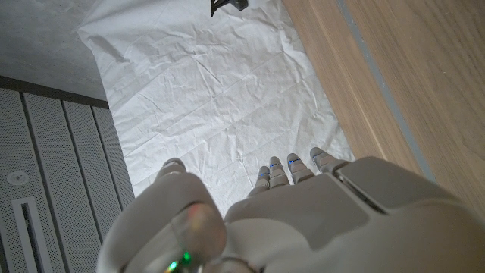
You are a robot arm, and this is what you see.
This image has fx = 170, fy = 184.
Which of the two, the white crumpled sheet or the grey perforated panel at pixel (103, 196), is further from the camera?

the grey perforated panel

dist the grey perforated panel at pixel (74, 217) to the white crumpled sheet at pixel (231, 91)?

125.6 centimetres

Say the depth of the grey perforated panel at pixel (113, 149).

147.9 centimetres

